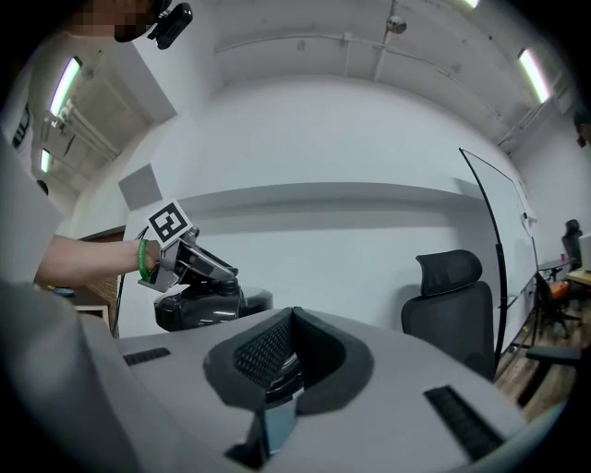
From the viewpoint of this shot, is the surface at x=256, y=232 under 0.3m away? (Y/N)
N

What's the z-distance of the surface at x=392, y=127 from the camera, in metres?
About 0.627m from the camera.

Measure the straight-line distance from the surface at x=256, y=232 to the surface at x=328, y=118. I need it in metres.
I get 0.769m.

